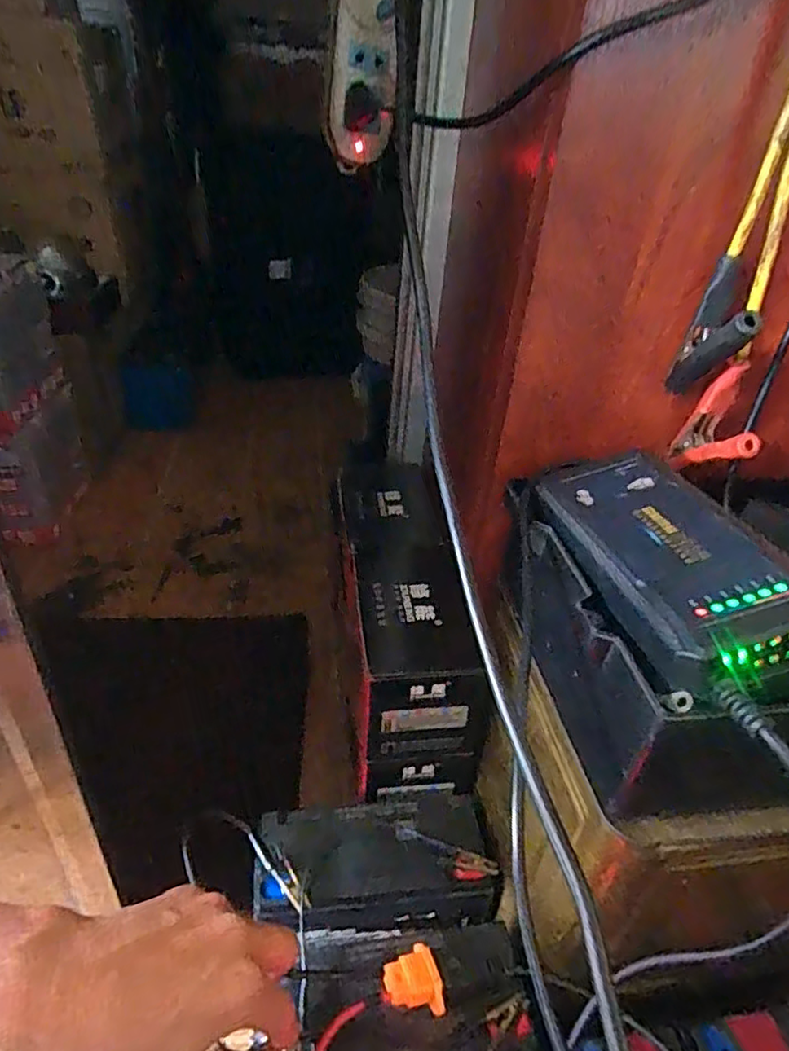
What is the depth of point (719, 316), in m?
0.37
